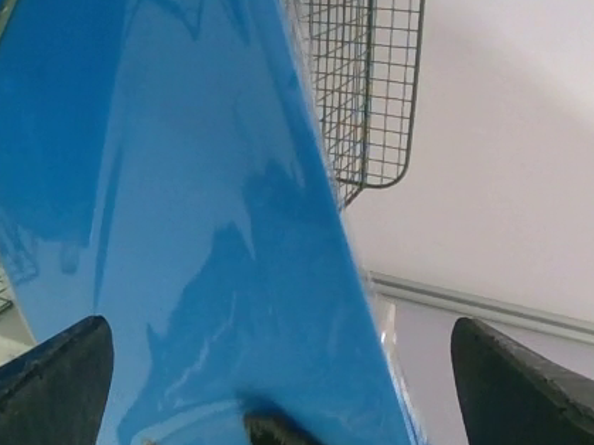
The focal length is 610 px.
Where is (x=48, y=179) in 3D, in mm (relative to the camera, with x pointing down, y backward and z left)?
(-15, -212, 87)

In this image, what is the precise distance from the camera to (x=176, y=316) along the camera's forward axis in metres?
0.200

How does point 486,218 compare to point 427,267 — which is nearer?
point 486,218

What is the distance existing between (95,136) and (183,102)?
0.135 feet

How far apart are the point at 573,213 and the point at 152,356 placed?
25.82 inches

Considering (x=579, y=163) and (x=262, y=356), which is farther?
(x=579, y=163)

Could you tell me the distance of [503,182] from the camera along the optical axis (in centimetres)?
73.5

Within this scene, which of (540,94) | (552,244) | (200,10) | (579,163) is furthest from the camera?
(552,244)

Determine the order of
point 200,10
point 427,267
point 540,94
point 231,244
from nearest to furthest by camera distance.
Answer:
1. point 200,10
2. point 231,244
3. point 540,94
4. point 427,267

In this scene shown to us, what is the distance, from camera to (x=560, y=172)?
0.691 m

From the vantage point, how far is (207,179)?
0.169 metres

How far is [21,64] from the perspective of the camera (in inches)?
7.86

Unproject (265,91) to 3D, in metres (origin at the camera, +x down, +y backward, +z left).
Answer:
(-0.031, -0.148, 0.008)

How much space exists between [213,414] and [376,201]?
673mm

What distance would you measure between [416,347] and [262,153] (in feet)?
2.911

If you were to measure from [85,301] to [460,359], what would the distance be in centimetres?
14.7

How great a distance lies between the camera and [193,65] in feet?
0.516

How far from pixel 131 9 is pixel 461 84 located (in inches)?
20.62

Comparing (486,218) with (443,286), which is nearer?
(486,218)

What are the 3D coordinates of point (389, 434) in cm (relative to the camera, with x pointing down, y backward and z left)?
(5.9, -16.7, -2.6)

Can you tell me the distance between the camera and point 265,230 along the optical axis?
164mm

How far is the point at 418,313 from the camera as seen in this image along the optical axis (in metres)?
1.018

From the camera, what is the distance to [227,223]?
17.1 cm
